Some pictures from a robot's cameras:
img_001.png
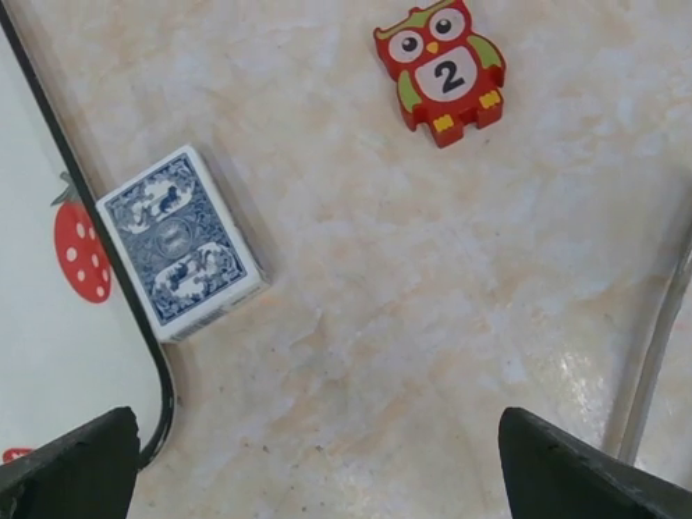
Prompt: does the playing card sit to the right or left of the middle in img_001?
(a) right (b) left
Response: (b)

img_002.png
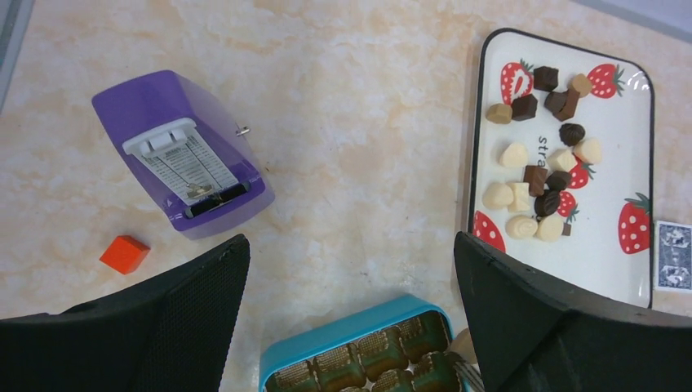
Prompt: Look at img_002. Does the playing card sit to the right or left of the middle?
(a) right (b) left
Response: (a)

